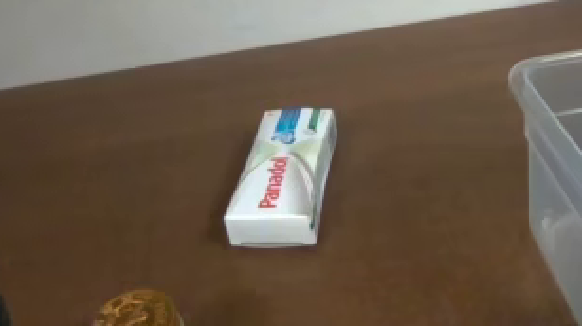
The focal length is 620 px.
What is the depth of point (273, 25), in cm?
61.5
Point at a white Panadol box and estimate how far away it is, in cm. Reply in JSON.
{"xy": [272, 218], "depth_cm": 35.0}
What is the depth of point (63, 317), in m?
0.338
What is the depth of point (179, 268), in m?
0.360
